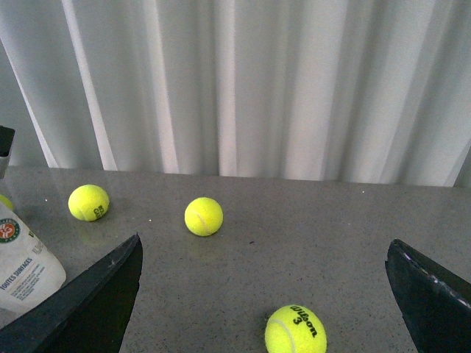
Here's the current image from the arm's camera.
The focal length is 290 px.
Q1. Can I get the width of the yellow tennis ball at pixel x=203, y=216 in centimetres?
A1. 6.6 cm

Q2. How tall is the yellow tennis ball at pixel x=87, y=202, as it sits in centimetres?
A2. 6.3 cm

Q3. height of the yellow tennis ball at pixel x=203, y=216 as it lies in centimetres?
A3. 6.4 cm

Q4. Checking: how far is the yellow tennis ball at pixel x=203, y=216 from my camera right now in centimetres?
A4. 49.7 cm

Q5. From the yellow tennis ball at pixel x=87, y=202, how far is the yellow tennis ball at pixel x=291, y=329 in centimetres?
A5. 41.4 cm

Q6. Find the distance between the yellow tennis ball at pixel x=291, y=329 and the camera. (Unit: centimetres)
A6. 30.8 cm

